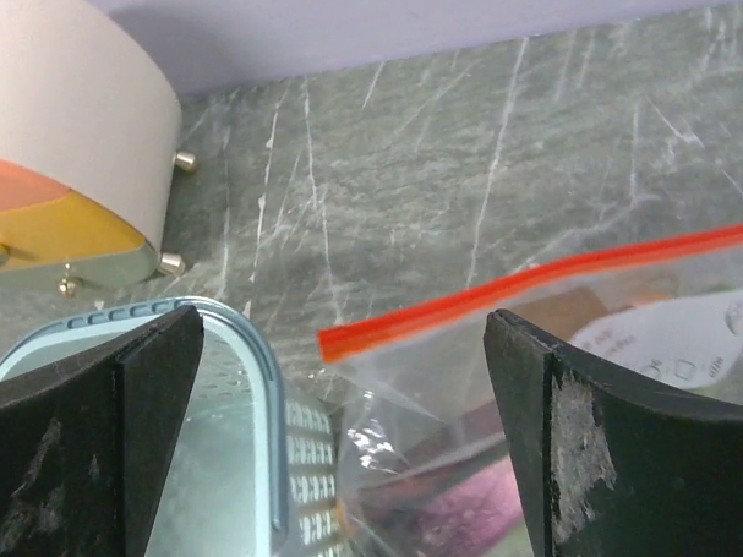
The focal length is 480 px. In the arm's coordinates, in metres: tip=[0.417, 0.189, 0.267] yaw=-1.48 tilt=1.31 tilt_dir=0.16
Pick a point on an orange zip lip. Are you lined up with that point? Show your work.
Orange zip lip: pixel (342, 342)
Going straight down, the gripper lands at: (378, 341)
Error right in the image ~ -0.012 m
Error up in the image ~ -0.001 m
Image right, in the arm's axes = (cos(yaw), sin(yaw)) = (cos(-1.48), sin(-1.48)) = (0.091, -0.996)
Image up, in the arm's axes = (-sin(yaw), cos(yaw)) = (0.996, 0.091)
Move = error right * image right + error up * image up = -0.012 * (0.091, -0.996) + (-0.001) * (0.996, 0.091) = (-0.002, 0.012) m
Goal = tip + move = (0.417, 0.189) + (-0.002, 0.012) = (0.415, 0.201) m
Length of the move = sqrt((-0.002)**2 + 0.012**2) = 0.012 m
Lined up (within 0.02 m)? 0.012 < 0.02, so yes
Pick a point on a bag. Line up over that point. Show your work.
Bag: pixel (426, 478)
Going straight down, the gripper lands at: (378, 341)
Error right in the image ~ -0.005 m (as if seen from straight overhead; perspective puts the point's pixel right of the landing spot)
Error up in the image ~ -0.048 m
Image right, in the arm's axes = (cos(yaw), sin(yaw)) = (cos(-1.48), sin(-1.48)) = (0.091, -0.996)
Image up, in the arm's axes = (-sin(yaw), cos(yaw)) = (0.996, 0.091)
Move = error right * image right + error up * image up = -0.005 * (0.091, -0.996) + (-0.048) * (0.996, 0.091) = (-0.048, 0.001) m
Goal = tip + move = (0.417, 0.189) + (-0.048, 0.001) = (0.369, 0.190) m
Length of the move = sqrt((-0.048)**2 + 0.001**2) = 0.048 m
Lined up before moving (within 0.02 m)? 0.048 >= 0.02, so no
